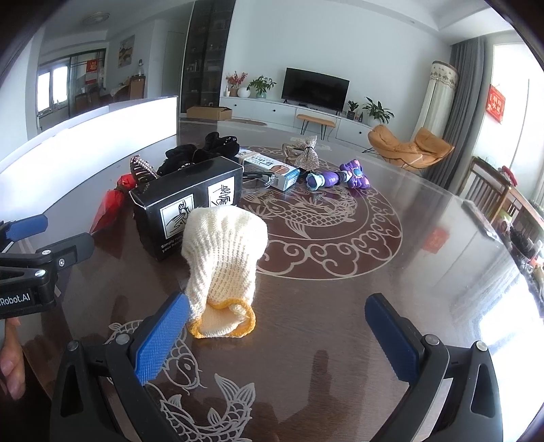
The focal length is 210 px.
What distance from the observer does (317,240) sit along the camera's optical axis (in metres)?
0.21

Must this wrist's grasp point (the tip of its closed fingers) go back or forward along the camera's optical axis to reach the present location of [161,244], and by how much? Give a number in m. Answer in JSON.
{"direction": "forward", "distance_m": 0.020}

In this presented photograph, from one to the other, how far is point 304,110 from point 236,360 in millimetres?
2897

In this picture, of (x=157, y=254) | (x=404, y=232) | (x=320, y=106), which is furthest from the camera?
(x=320, y=106)

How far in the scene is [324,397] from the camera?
0.10 metres

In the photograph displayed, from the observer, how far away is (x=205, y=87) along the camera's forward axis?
2593 mm

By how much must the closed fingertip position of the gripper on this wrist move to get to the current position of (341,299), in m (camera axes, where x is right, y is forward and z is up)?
(0.053, 0.030, -0.017)

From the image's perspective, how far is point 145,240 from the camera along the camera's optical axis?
0.15 m

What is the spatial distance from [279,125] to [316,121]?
569 mm

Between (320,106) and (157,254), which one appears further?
(320,106)

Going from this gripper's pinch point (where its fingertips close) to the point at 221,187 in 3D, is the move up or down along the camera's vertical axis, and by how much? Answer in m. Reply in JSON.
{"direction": "up", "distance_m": 0.077}

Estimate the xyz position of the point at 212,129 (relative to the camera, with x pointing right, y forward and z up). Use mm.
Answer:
(-173, 503, 285)

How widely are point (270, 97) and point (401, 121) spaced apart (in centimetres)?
188.3

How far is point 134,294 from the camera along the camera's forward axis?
129 millimetres

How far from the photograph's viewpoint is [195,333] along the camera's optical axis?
0.11 meters

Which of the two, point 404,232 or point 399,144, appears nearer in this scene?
point 404,232

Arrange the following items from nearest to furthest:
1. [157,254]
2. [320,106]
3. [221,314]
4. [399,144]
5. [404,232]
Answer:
[221,314] < [157,254] < [404,232] < [399,144] < [320,106]

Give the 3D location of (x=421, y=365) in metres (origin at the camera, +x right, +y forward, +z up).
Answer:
(0.052, 0.050, -0.047)

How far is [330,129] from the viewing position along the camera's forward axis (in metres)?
2.46

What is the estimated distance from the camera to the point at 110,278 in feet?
0.43

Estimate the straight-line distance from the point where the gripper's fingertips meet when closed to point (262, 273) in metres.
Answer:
0.04

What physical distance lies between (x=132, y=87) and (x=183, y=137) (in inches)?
161.09

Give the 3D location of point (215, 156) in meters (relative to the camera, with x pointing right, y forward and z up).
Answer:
(-0.078, 0.246, 0.099)

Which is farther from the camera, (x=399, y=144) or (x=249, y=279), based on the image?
(x=399, y=144)

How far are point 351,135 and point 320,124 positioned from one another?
435 mm

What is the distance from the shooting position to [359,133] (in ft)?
7.79

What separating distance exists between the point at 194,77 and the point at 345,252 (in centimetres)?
371.3
